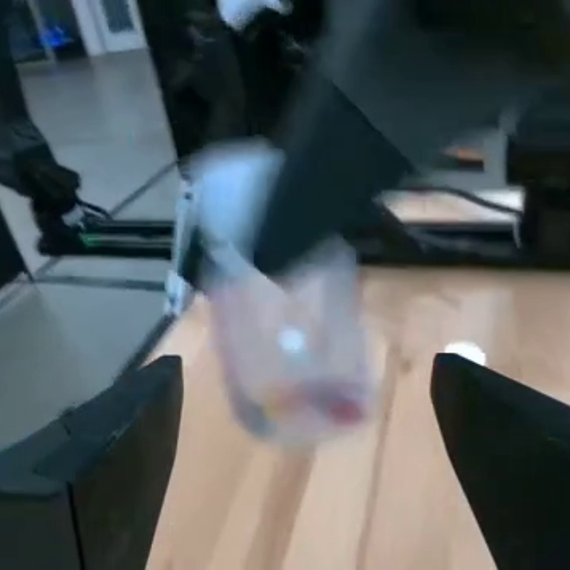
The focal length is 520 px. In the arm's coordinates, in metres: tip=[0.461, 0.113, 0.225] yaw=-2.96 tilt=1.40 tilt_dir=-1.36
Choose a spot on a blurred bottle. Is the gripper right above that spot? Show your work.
Blurred bottle: pixel (283, 350)
Spot straight below the gripper: (306, 373)
Gap right in the picture ≈ -0.004 m
Gap up in the picture ≈ 0.005 m
Picture right, in the arm's axes = (cos(yaw), sin(yaw)) = (cos(-2.96), sin(-2.96)) = (-0.984, -0.181)
Picture up, in the arm's axes = (-sin(yaw), cos(yaw)) = (0.181, -0.984)
Move = gap right * picture right + gap up * picture up = -0.004 * (-0.984, -0.181) + 0.005 * (0.181, -0.984) = (0.005, -0.004) m
New position = tip + move = (0.461, 0.113) + (0.005, -0.004) = (0.466, 0.109) m
Length of the move = sqrt(0.005^2 + (-0.004)^2) = 0.006 m
Lined up (within 0.02 m)? 0.006 < 0.02, so yes
